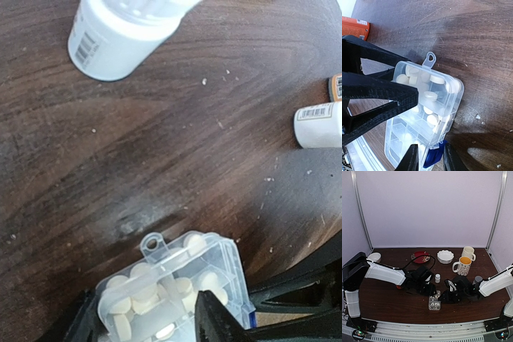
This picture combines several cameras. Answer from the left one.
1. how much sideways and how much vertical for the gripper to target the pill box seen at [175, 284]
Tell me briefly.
0.5 inches right and 0.1 inches up to line up with the pill box seen at [175, 284].
